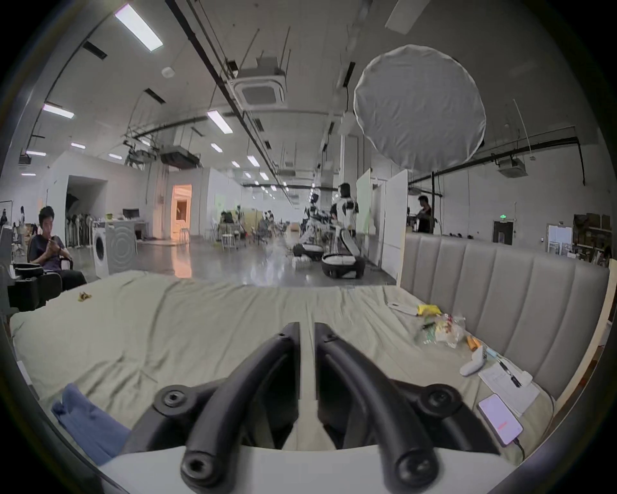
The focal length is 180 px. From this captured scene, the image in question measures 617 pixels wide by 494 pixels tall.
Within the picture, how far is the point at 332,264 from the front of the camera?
283.2cm

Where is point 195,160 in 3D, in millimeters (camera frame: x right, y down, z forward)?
(-4550, -3494, 5886)

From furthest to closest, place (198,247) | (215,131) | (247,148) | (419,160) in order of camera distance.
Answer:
(247,148), (215,131), (198,247), (419,160)

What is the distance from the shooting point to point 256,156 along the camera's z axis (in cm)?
721.4

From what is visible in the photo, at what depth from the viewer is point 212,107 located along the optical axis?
3.675m

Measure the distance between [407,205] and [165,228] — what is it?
825.8 cm

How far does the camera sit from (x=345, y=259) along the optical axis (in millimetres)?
2877

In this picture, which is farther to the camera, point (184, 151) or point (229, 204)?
point (229, 204)

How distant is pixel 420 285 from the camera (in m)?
0.836

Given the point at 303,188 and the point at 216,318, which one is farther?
the point at 303,188

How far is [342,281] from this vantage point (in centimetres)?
273.3

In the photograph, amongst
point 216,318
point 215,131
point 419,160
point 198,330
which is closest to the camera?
point 198,330

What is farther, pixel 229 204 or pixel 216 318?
pixel 229 204

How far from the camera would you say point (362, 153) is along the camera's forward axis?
583.5 centimetres

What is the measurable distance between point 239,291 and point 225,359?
1.719 feet

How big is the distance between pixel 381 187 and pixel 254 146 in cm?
567.0

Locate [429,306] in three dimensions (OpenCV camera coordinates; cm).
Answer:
(53.8, 26.3, 66.8)

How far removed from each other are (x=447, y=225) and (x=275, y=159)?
827.5 cm

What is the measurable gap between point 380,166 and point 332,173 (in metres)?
2.022

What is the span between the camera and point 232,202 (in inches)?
289.97

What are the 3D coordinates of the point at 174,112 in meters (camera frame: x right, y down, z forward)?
(-4.462, -4.465, 3.806)

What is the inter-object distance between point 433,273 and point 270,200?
24.522ft

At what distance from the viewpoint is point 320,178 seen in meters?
7.448
